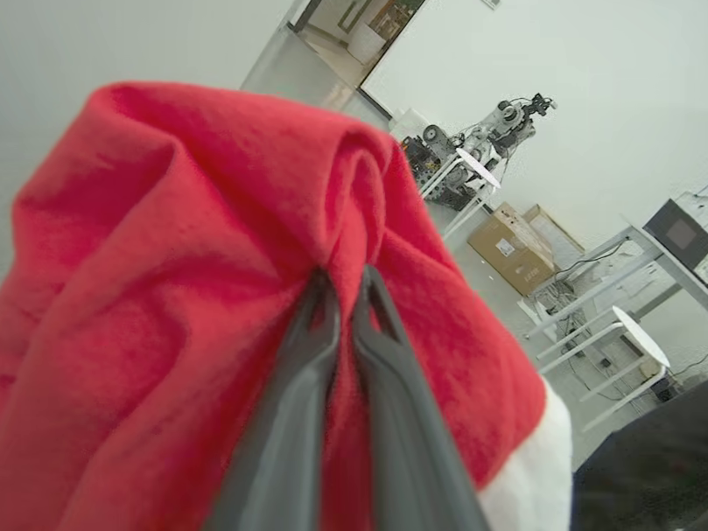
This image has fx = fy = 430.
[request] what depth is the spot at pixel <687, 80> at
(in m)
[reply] around 3.26 meters
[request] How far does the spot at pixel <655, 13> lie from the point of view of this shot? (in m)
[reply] around 3.17 meters
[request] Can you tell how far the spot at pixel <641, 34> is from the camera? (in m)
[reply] around 3.23 meters
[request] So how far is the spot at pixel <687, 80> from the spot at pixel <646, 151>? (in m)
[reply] around 0.58 meters
